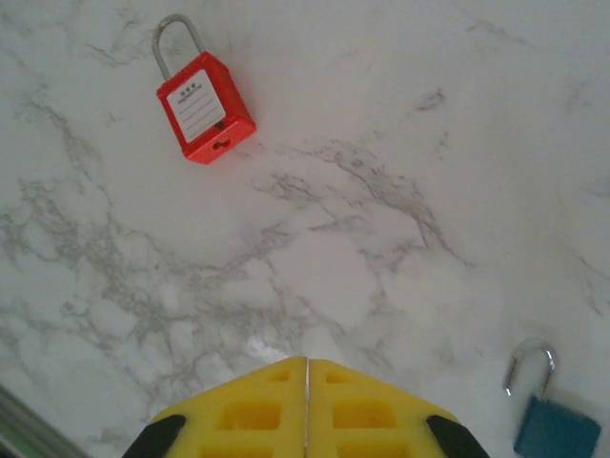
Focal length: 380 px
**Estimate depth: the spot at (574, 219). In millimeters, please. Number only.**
155

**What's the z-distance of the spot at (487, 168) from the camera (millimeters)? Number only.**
167

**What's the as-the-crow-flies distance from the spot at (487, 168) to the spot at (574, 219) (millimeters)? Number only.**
40

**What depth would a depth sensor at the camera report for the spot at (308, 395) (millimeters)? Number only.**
71

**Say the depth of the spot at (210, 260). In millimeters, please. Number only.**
217

